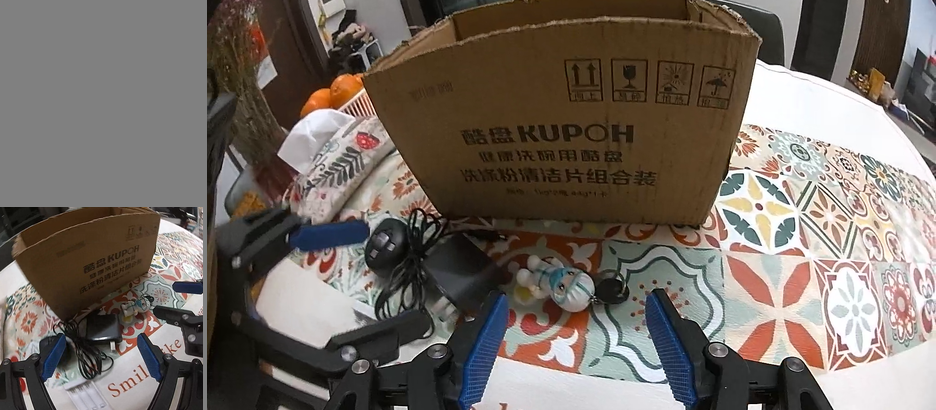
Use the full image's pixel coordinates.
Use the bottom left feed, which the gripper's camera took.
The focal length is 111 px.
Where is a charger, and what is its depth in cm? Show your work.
Location: (102, 328)
Edge pixels: (100, 344), (106, 314)
Apparent size = sqrt((106 - 100)**2 + (344 - 314)**2) = 31 px
True size ~ 4.7 cm
Depth = focal length * true size / apparent size = 111 * 4.7 / 31 = 16.8 cm
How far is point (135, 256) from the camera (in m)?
0.175
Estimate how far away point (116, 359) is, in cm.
15.7
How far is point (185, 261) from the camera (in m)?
0.270
